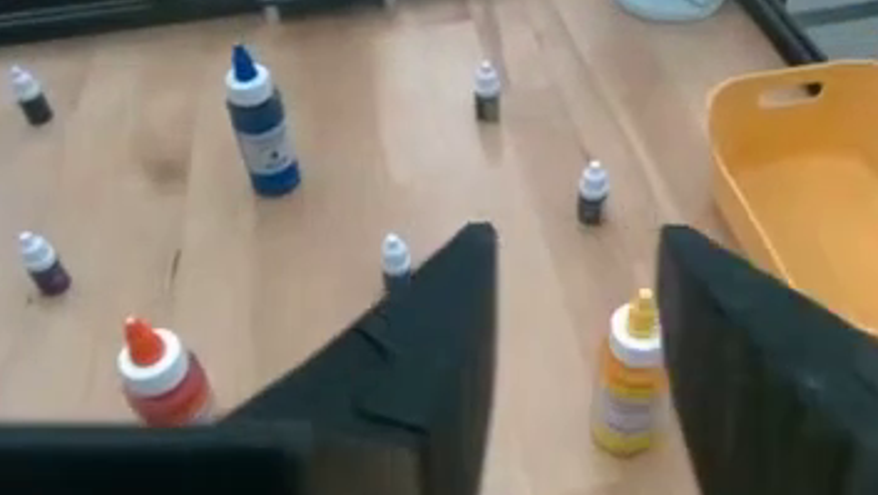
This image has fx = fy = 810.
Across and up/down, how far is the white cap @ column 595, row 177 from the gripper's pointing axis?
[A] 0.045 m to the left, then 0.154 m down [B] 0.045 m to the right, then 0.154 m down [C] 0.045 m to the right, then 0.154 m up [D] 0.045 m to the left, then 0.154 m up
B

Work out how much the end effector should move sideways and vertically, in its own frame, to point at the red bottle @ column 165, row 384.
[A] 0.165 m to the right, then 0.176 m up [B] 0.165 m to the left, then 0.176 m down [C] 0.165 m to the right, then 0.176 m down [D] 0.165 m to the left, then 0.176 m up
B

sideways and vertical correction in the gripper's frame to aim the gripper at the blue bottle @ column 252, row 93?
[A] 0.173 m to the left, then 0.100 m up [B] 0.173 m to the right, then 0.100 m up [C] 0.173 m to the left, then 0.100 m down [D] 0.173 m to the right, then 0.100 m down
C

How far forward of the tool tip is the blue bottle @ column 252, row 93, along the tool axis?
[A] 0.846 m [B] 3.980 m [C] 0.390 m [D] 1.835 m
C

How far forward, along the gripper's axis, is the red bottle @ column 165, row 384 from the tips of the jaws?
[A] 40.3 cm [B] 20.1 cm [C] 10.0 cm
B

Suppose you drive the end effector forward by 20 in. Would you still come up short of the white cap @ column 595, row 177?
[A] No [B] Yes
A

